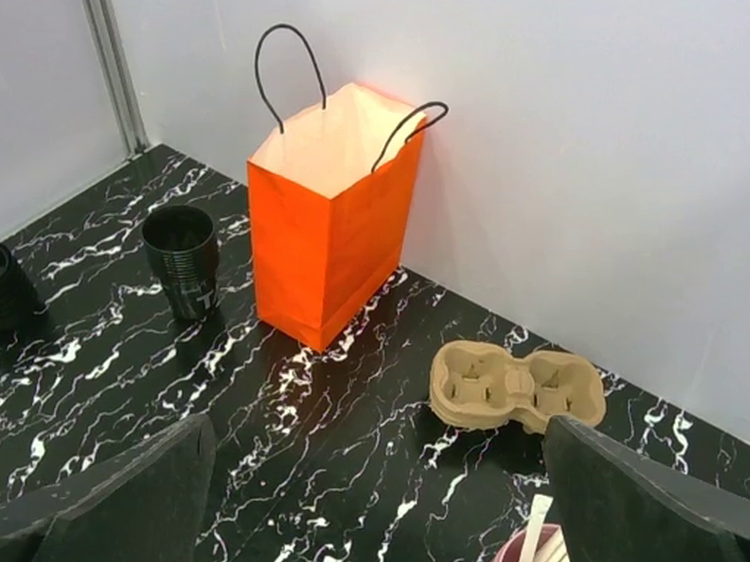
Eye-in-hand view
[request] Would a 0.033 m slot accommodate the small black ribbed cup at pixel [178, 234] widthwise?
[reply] No.
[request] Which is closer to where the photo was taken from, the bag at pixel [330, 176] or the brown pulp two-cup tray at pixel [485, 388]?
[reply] The bag.
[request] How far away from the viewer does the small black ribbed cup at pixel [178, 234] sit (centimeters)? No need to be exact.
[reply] I'd estimate 76 cm.
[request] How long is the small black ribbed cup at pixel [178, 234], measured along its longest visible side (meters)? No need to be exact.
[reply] It measures roughly 0.15 m.
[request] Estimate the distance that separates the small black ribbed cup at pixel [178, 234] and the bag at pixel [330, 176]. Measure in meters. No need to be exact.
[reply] I get 0.27 m.
